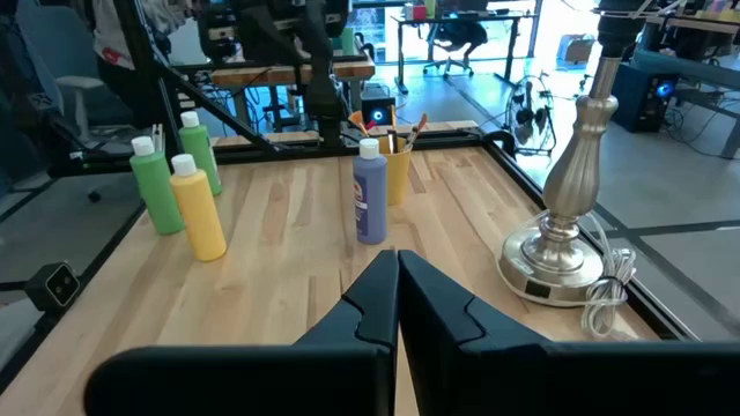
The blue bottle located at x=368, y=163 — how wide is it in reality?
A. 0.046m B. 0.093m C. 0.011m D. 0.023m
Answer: A.
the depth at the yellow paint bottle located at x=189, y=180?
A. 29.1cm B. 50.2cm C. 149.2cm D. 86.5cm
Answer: B.
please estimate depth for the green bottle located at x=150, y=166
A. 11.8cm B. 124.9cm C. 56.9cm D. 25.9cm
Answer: C.
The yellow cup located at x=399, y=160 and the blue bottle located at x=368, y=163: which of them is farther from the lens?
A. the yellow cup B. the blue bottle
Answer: A.
